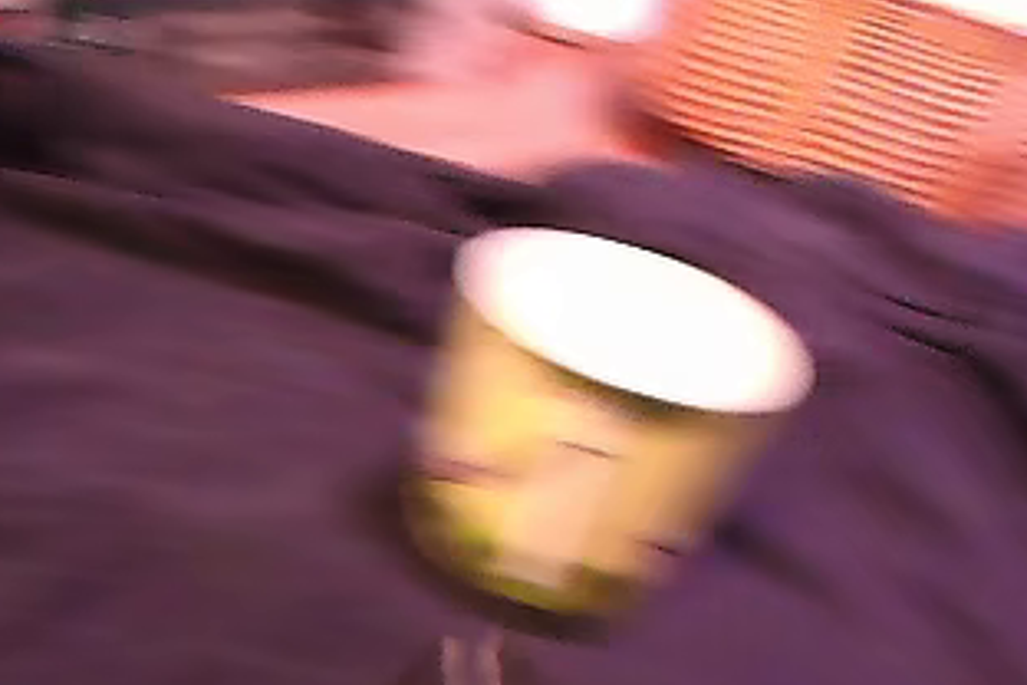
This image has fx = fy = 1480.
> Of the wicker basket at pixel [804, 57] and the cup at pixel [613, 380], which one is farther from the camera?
wicker basket
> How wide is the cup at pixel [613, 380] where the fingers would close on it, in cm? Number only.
8.5
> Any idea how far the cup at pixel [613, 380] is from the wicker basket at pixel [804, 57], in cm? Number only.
39.0
